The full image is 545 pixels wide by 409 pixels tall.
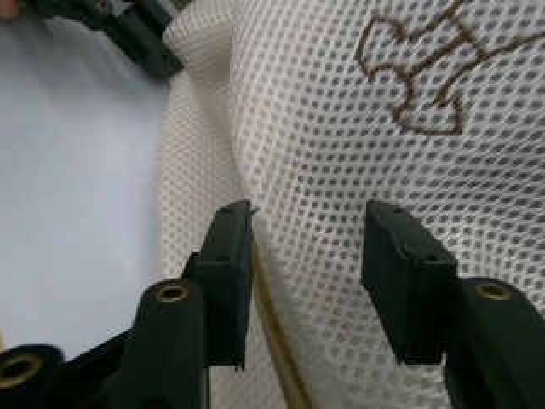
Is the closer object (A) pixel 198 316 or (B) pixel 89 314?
(A) pixel 198 316

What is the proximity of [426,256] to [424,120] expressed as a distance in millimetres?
87

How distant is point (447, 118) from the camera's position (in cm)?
14.1

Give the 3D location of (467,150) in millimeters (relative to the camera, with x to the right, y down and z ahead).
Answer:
(65, -18, 123)

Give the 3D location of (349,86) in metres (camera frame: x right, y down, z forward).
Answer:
(0.032, -0.049, 0.154)

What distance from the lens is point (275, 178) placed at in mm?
161

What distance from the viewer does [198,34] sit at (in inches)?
8.19

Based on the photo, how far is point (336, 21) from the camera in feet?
0.513

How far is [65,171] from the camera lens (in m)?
0.200

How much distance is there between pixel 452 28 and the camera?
0.457 ft

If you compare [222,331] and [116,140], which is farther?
[116,140]

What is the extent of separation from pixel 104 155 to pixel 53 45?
0.323 feet

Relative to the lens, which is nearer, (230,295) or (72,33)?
(230,295)

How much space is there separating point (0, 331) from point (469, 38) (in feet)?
0.742

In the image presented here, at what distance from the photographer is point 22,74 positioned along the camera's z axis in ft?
0.746

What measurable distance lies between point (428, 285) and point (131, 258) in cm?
14.8

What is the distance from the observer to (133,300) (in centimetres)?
17.2
